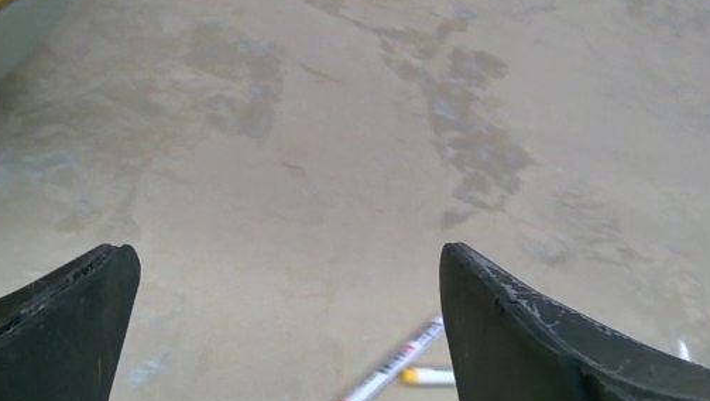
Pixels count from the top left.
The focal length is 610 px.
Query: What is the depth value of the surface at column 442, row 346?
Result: 17.3 inches
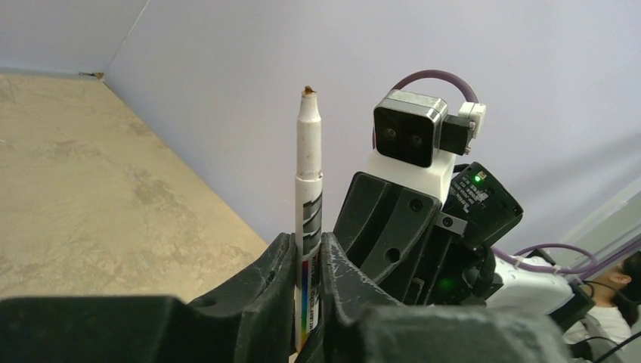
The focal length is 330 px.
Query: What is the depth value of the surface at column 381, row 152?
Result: 8.6 inches
